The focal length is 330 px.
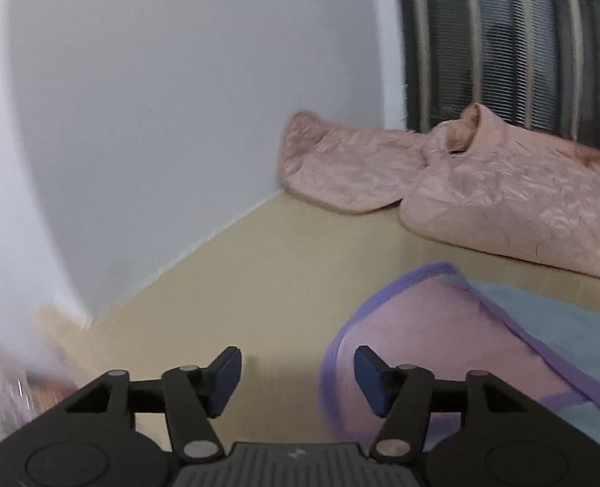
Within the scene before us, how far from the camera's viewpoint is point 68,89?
198 millimetres

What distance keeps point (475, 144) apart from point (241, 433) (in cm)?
64.5

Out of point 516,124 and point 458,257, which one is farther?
point 516,124

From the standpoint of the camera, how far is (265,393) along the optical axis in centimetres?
17.1

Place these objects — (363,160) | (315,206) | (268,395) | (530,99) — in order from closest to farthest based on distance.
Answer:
(268,395) → (315,206) → (363,160) → (530,99)

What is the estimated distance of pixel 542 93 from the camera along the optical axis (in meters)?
0.589

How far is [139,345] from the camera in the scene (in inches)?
8.29

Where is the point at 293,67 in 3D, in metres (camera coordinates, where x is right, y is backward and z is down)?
(-0.009, -0.462, -0.277)

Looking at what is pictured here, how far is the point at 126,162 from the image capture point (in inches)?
10.53

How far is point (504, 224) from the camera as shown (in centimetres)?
28.7

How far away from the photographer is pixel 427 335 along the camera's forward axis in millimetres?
196

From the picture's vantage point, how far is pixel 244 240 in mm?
330

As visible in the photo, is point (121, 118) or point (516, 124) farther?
point (516, 124)

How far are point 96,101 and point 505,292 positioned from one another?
0.370m

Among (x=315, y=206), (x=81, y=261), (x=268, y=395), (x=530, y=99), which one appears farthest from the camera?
(x=530, y=99)

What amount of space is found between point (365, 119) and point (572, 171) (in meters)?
0.485

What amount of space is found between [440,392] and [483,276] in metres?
0.192

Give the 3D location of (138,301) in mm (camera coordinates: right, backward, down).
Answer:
(-140, -257, 48)

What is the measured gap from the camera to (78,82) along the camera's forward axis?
0.665ft

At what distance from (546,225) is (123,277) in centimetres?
44.5

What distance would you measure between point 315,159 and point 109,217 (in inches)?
12.07

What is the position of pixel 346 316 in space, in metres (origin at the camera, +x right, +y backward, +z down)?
(0.032, -0.221, 0.050)

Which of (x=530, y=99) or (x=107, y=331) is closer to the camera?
(x=107, y=331)
